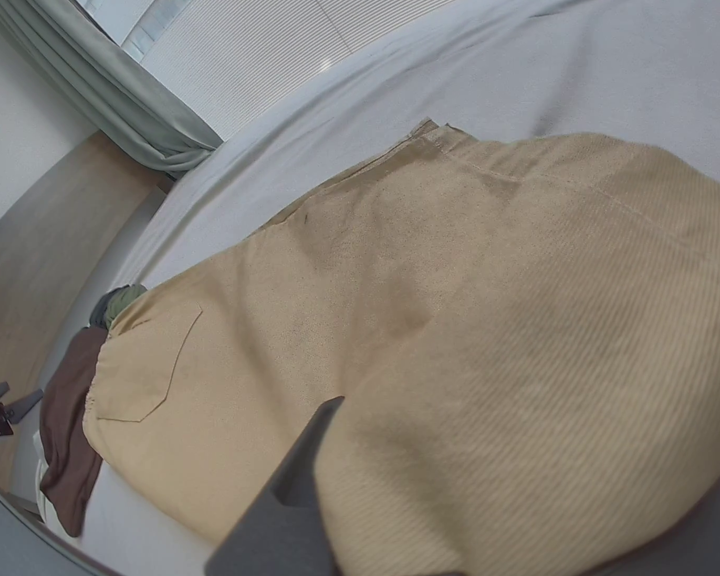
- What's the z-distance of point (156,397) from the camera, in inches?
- 8.8 inches
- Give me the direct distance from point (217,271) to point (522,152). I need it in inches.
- 12.3 inches
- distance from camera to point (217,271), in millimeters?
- 281 millimeters
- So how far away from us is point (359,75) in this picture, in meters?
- 0.449 meters
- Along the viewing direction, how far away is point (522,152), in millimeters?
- 168 millimeters
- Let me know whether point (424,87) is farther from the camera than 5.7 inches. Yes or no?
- Yes
